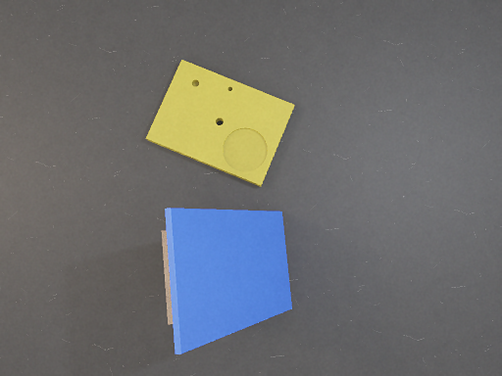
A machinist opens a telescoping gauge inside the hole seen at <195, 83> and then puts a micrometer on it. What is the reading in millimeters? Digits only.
8
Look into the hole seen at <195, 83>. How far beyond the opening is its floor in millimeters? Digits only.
8
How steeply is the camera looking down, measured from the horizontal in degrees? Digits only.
83
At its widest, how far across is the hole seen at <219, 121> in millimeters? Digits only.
9
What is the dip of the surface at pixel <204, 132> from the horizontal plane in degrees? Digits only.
0
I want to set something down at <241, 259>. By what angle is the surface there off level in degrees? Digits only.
59
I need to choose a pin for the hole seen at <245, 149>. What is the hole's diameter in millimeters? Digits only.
50
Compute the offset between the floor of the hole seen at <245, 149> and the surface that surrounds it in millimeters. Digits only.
3
